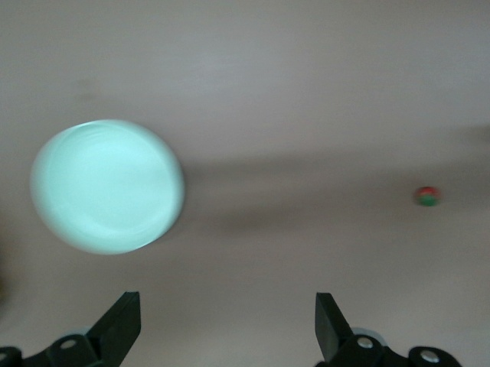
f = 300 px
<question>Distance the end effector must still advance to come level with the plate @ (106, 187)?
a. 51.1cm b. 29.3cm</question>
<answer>b.</answer>
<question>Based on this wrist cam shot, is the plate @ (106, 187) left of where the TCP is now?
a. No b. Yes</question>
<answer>b.</answer>
